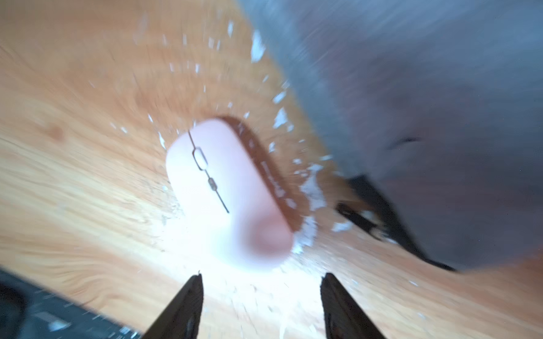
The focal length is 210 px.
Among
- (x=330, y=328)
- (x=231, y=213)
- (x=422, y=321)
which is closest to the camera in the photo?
(x=330, y=328)

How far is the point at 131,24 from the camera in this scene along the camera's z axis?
6.63 inches

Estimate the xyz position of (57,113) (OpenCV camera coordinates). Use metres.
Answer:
(-0.184, -0.044, 0.170)

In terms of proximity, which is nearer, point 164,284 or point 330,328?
point 330,328

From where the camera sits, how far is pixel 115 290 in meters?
0.166

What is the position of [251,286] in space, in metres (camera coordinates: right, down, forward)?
(-0.016, 0.087, 0.161)

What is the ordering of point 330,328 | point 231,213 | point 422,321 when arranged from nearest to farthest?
point 330,328, point 231,213, point 422,321

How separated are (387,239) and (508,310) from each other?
0.315 ft

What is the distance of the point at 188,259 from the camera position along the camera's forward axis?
16.4 centimetres

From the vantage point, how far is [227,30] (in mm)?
164

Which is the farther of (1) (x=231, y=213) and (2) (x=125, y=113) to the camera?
(2) (x=125, y=113)

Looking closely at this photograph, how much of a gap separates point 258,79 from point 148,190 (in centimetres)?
12.3

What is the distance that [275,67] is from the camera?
162mm

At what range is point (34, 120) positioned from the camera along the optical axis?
0.171 metres

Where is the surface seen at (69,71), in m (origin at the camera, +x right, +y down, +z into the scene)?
(-0.173, -0.078, 0.170)

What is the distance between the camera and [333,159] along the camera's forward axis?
157 mm

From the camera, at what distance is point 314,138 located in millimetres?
160

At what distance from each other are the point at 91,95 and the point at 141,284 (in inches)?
6.06

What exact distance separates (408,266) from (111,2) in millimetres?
310

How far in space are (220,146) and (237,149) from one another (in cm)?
1.2

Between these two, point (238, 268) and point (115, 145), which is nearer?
point (238, 268)

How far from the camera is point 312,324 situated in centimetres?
15.9

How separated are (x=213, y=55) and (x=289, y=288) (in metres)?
0.182
